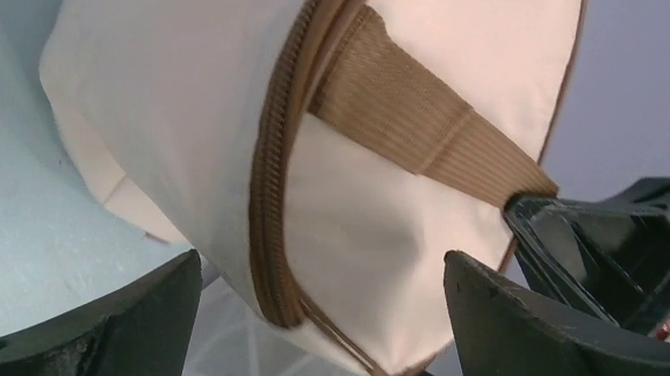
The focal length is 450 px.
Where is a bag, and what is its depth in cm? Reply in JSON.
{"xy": [237, 149], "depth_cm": 11.0}
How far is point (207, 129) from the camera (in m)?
0.117
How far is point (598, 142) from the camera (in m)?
0.568
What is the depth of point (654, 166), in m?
0.539
